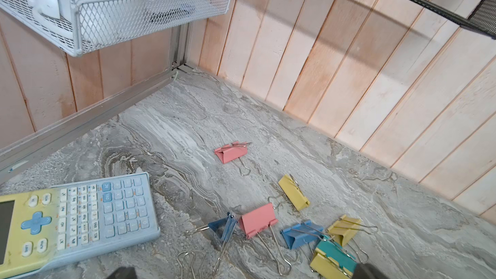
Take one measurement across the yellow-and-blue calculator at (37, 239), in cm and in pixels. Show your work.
Physical span ≈ 7.6 cm
Edge pixels: (24, 192), (46, 269)
Span in pixels = √((46 − 24)² + (269 − 192)²) = 80 px
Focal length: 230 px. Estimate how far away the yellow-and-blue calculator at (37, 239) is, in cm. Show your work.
Depth = focal length × physical span / span in pixels = 230 × 7.6 / 80 = 21.9 cm
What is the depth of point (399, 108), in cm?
46.7
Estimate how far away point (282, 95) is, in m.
0.54
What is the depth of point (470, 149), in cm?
45.4
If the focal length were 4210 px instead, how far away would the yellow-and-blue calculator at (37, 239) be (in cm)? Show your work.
Depth = focal length × physical span / span in pixels = 4210 × 7.6 / 80 = 399.9 cm
